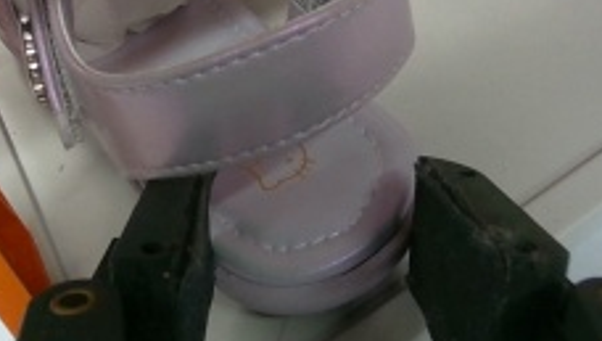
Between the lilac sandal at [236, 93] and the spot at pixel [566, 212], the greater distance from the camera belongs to the spot at pixel [566, 212].
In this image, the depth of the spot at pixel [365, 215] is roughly 9.8 centimetres.
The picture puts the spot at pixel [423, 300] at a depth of 9.3 centimetres.
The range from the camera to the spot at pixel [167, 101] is 7.6 centimetres.
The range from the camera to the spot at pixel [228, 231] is 9.7 centimetres.
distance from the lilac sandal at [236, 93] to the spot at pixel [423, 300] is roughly 4.5 centimetres
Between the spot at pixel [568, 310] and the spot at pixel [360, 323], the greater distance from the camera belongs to the spot at pixel [360, 323].
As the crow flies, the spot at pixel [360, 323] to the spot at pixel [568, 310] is 3.9 centimetres.
